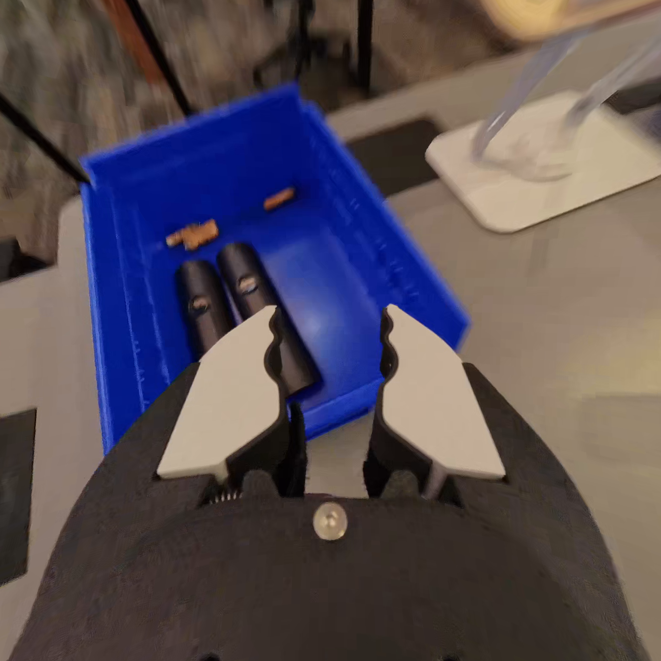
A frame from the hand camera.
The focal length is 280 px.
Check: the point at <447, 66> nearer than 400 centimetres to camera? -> yep
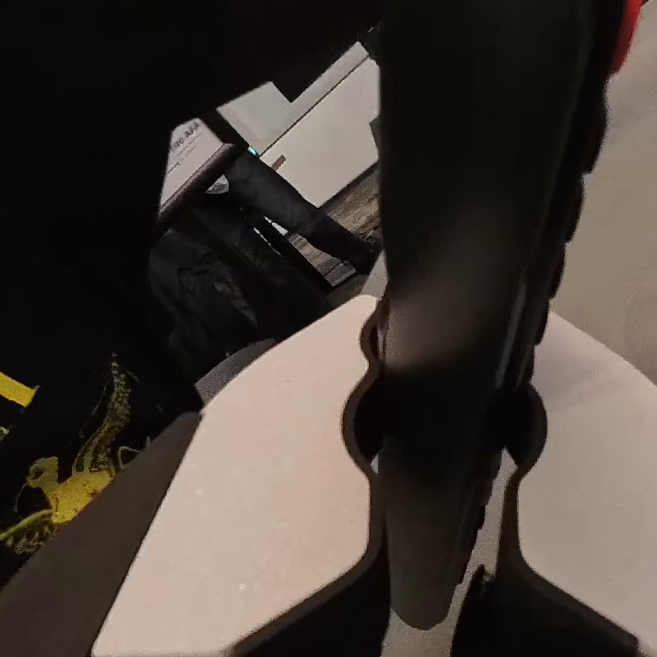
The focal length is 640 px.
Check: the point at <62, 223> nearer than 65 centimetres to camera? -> yep
